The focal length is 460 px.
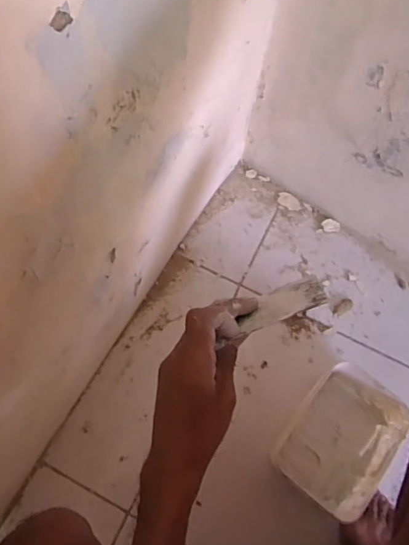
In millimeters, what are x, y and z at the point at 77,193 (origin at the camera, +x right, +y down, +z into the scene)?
(-102, -64, 367)

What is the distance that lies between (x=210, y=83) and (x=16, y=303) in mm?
335

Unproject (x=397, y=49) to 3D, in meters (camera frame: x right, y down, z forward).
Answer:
(0.234, -0.270, 0.554)

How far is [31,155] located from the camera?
282mm

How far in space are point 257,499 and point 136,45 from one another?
0.68 metres

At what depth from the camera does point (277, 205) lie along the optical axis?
0.91 meters

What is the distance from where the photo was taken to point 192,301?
823mm

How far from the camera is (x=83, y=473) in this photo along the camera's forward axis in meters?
0.71

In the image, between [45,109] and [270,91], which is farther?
[270,91]

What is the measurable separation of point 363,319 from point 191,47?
591 millimetres

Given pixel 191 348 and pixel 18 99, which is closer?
pixel 18 99

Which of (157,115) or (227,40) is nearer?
(157,115)

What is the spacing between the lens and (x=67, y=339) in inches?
21.66

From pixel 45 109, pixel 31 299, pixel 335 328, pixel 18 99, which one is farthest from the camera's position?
pixel 335 328

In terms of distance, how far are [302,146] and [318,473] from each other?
53.1 cm

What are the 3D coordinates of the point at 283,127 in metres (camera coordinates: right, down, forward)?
(0.134, -0.246, 0.773)

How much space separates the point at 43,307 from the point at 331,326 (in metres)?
0.55

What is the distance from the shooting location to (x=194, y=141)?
58.6cm

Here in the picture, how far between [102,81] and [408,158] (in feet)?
1.69

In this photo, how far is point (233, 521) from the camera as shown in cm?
72.7

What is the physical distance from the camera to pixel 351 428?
0.77m

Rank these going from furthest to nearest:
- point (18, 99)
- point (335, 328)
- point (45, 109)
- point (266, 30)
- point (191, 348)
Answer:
point (335, 328) → point (266, 30) → point (191, 348) → point (45, 109) → point (18, 99)

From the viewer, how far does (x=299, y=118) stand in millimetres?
739
